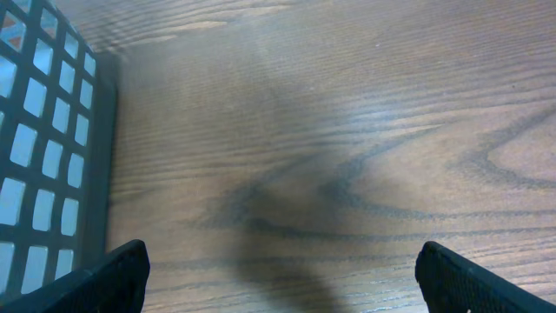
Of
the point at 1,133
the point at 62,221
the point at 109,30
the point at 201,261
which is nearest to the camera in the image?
the point at 1,133

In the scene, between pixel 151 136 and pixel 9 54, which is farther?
pixel 151 136

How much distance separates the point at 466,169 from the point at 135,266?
23.5cm

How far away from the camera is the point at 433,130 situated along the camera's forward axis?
0.773 feet

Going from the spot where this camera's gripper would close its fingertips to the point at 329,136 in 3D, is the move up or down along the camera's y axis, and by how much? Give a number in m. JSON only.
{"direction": "up", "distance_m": 0.052}

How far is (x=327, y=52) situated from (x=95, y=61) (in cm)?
22.3

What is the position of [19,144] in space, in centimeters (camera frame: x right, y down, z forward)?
(-15.6, -0.7, 16.7)

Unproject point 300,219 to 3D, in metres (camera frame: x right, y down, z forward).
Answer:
(0.016, 0.050, 0.228)

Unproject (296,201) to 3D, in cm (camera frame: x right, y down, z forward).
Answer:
(1.4, 3.6, 23.3)

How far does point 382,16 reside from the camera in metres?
0.285

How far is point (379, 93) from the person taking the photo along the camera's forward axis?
255mm

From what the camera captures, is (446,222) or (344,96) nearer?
(446,222)

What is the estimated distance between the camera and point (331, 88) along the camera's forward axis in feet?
0.870

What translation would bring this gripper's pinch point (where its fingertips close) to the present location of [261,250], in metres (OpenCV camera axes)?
(-0.014, 0.041, 0.129)

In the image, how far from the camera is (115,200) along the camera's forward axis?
26.1cm

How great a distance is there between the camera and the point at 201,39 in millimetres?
314

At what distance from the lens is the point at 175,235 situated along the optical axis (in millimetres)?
240

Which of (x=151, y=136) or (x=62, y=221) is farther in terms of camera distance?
(x=151, y=136)

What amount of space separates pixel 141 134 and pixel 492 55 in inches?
13.33

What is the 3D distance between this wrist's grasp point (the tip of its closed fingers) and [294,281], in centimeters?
13.2

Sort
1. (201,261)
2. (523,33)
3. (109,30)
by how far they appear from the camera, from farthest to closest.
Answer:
(109,30) > (523,33) > (201,261)

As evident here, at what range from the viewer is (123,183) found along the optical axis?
266mm

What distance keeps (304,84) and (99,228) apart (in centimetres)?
22.3

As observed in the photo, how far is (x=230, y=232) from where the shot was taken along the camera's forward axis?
233 millimetres

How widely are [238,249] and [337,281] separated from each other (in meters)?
0.080

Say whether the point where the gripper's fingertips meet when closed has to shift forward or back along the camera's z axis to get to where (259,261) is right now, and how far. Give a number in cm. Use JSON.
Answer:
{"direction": "forward", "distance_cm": 12.6}

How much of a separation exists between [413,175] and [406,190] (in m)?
0.015
